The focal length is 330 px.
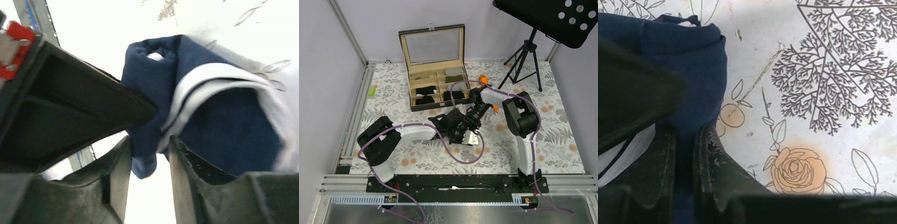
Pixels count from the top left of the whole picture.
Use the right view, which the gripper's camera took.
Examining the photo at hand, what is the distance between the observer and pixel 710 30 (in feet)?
0.437

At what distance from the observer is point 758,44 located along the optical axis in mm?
152

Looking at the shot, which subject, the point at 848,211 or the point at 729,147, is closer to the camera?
the point at 848,211

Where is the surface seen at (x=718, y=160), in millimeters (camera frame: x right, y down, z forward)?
(-9, 14, 98)

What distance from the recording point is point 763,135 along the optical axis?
163 mm

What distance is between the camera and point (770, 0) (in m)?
0.147

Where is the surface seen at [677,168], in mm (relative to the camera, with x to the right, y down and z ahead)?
(-20, 16, 90)

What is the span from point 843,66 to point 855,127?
2.9cm

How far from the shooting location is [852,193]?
168 mm

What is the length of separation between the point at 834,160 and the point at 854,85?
0.119 feet

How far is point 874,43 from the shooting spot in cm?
15.0

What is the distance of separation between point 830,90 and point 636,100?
0.090m

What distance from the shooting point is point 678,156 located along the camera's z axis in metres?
0.099

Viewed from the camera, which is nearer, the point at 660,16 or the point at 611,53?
the point at 611,53

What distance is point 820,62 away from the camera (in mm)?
153

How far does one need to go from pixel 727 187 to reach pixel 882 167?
10.8 centimetres

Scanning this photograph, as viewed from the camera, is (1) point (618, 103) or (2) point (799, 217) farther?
(1) point (618, 103)
